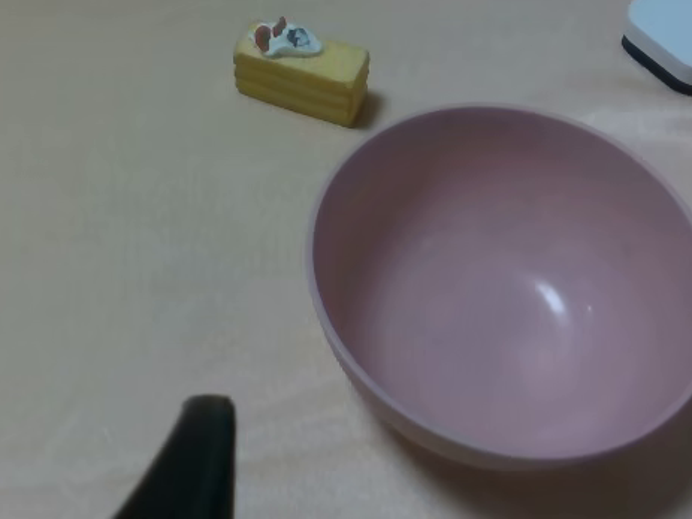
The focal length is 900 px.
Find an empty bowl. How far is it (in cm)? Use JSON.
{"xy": [513, 280], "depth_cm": 41.2}
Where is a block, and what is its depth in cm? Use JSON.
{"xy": [302, 71], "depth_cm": 46.4}
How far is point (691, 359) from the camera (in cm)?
33.3
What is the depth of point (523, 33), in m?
0.523
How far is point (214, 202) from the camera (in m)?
0.456
